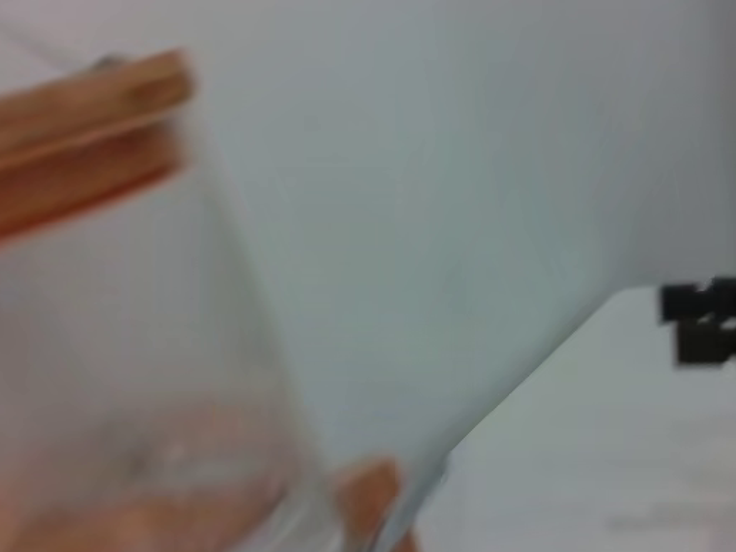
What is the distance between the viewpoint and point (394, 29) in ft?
1.89

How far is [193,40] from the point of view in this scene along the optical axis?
1.554 feet

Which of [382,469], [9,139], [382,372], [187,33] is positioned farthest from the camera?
[382,372]

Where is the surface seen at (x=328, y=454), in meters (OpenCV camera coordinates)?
(-0.025, 0.113, 0.548)

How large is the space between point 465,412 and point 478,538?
165 mm

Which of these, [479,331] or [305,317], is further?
[479,331]

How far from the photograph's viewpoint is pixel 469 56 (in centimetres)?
62.9

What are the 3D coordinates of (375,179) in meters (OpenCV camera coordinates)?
(0.005, -0.063, 0.568)

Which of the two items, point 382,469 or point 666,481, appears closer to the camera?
point 382,469

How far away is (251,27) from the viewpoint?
49.8cm

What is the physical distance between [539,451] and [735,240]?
49.0 cm

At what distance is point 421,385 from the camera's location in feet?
1.99

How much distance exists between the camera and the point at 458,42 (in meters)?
0.62

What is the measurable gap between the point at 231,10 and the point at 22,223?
0.29 meters

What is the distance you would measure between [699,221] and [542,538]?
51.3 centimetres

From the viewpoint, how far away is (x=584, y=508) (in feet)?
1.58

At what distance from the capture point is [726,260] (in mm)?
917
